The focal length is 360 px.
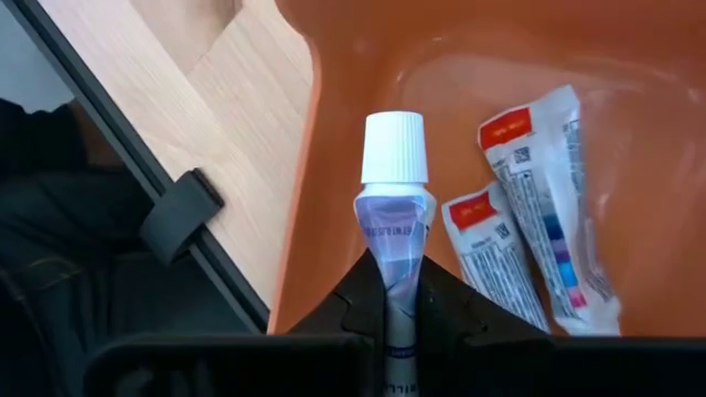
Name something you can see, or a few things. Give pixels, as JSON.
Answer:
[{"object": "orange bin", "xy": [364, 50]}]

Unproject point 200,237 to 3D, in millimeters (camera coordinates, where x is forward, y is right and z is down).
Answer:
(197, -86, 21)

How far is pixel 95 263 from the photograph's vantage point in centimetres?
41.8

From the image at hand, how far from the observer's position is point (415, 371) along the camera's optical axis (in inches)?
3.15

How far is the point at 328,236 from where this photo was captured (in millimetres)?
134

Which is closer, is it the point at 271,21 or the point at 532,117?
the point at 532,117

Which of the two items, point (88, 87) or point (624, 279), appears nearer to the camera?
point (624, 279)

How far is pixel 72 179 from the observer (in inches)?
15.62

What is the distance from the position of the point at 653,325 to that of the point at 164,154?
0.776ft

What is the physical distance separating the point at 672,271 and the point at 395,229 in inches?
4.42

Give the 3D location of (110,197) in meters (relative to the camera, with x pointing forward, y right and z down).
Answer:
(0.409, -0.283, -0.003)

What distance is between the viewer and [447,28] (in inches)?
5.27

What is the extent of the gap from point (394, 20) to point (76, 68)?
189 millimetres

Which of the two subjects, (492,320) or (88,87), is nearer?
(492,320)

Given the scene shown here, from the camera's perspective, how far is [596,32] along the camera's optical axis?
4.57 inches

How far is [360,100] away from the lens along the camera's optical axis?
0.131m

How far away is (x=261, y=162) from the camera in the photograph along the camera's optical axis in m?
0.176

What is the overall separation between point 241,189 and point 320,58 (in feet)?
0.345
